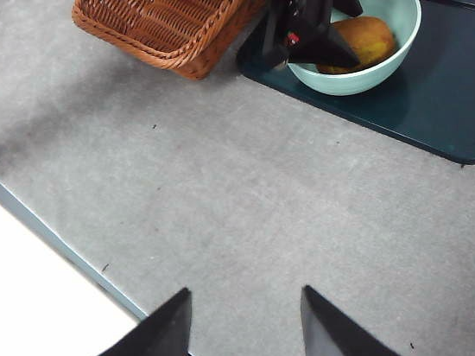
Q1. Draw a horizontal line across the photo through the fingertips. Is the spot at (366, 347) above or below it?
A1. below

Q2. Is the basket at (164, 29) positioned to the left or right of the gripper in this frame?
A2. left

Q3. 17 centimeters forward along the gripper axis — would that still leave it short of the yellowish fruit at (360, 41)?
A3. yes

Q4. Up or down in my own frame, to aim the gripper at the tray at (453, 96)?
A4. up

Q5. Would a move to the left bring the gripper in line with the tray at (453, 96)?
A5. no

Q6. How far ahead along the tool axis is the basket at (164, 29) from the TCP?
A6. around 41.2 centimeters

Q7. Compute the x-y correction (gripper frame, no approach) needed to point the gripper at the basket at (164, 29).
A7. left by 9.6 centimeters / up by 10.0 centimeters

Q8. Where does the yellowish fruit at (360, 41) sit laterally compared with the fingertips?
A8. right by 9.9 centimeters

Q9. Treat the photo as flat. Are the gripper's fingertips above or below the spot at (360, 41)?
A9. below

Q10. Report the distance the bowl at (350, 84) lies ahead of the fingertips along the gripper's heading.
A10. around 23.7 centimeters

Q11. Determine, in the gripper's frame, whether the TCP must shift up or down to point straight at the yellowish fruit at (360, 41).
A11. up

